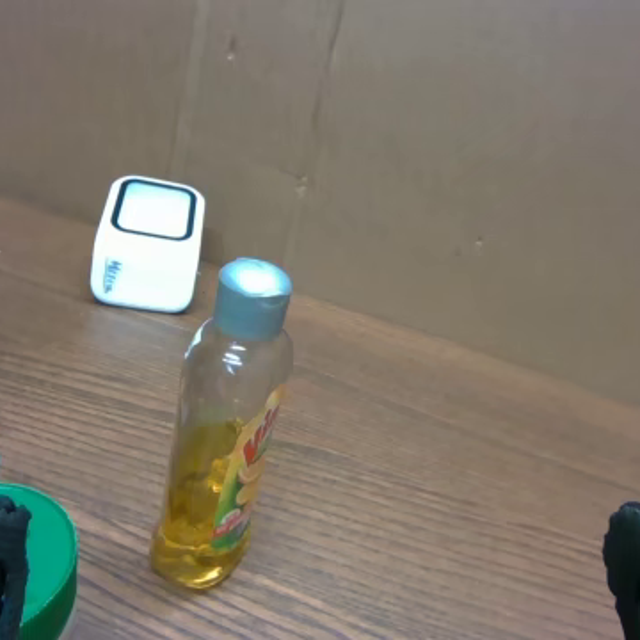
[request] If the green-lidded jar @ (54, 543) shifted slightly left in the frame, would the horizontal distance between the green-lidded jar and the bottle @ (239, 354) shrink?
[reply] no
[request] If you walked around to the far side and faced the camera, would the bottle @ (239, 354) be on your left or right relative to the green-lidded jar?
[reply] left
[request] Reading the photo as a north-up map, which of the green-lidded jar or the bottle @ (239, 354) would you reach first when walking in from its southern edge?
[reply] the green-lidded jar
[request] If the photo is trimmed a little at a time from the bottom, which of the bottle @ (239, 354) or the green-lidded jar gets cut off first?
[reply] the green-lidded jar
